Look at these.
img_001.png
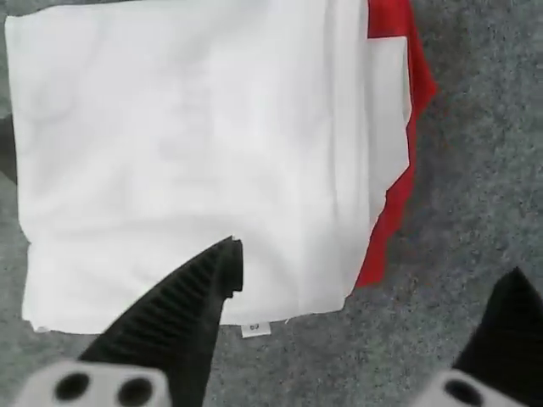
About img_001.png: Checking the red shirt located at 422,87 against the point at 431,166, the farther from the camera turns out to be the point at 431,166.
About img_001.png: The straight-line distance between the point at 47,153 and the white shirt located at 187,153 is 0.063 m.
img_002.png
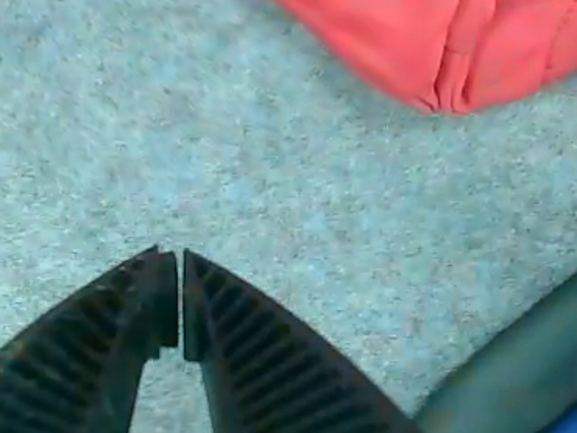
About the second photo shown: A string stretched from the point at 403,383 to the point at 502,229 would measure 0.069 m.
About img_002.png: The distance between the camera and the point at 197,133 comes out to 0.215 m.
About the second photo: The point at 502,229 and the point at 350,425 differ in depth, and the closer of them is the point at 350,425.
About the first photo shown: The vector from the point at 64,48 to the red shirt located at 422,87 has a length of 0.157 m.
